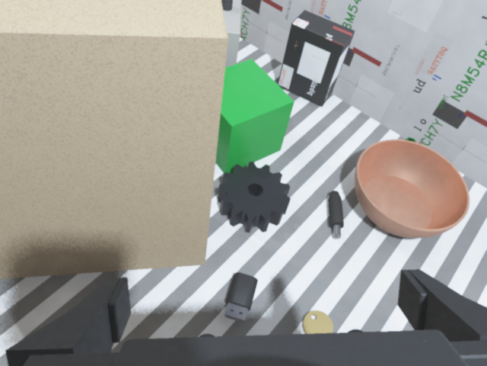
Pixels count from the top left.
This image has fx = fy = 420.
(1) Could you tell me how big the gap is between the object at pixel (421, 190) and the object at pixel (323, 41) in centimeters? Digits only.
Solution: 8
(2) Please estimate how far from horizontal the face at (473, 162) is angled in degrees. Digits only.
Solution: 90
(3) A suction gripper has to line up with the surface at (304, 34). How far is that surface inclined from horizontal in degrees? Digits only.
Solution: 90
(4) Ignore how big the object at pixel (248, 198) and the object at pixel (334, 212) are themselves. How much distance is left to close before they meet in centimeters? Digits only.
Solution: 3
